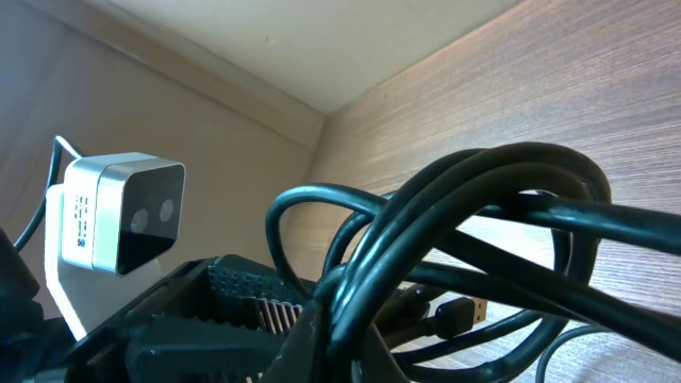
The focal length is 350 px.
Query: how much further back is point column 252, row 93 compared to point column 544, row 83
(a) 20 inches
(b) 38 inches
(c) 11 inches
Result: (a)
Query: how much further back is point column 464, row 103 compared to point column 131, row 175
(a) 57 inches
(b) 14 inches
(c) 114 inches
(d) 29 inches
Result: (b)
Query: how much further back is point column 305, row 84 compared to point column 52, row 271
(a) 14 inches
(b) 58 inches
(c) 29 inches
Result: (c)
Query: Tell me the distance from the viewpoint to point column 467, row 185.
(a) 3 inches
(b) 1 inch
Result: (a)
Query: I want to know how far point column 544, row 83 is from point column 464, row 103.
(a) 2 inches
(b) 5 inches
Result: (b)
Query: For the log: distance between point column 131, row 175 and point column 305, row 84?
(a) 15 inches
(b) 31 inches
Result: (b)
